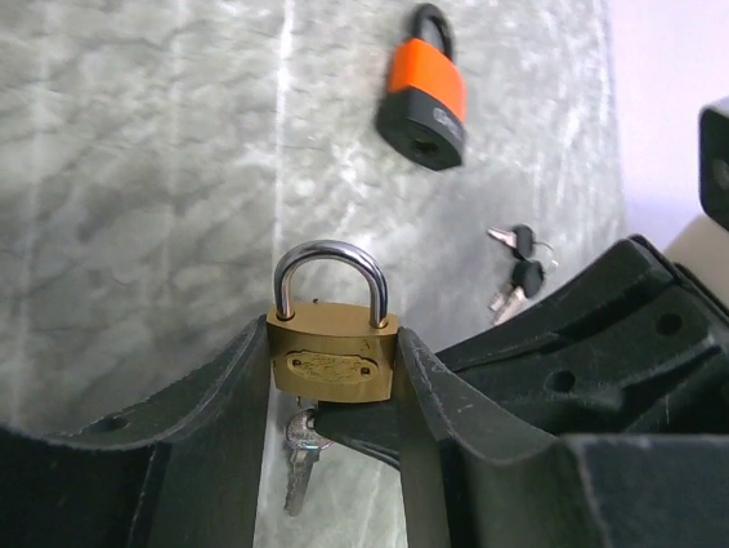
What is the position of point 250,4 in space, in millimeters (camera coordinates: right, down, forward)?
(-38, -90, 167)

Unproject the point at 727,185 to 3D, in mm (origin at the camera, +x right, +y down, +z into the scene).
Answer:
(112, -28, 156)

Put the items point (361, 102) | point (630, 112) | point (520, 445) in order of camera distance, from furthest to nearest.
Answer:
point (630, 112), point (361, 102), point (520, 445)

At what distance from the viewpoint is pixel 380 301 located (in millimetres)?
143

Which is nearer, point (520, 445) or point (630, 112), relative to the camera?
point (520, 445)

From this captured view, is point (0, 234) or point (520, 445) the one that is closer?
point (520, 445)

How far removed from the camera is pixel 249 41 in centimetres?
16.7

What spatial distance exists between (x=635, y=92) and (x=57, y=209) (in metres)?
0.570

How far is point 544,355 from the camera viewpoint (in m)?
0.165

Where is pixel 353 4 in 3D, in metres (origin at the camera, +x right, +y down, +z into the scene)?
(-0.004, -0.110, 0.206)

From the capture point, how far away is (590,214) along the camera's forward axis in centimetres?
44.6

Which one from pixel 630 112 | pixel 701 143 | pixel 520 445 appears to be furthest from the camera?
pixel 630 112

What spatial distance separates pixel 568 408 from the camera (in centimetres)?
15.3

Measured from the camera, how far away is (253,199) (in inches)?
6.65

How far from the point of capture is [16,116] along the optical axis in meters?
0.116

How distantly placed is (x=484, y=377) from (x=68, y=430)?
0.392 feet

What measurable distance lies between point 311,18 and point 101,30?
0.082 meters

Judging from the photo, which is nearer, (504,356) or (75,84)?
(75,84)

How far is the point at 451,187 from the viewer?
0.871 ft

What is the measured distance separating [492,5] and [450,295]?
0.585 feet

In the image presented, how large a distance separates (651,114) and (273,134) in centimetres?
49.8

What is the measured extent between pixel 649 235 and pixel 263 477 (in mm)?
540

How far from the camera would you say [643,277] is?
0.158 metres
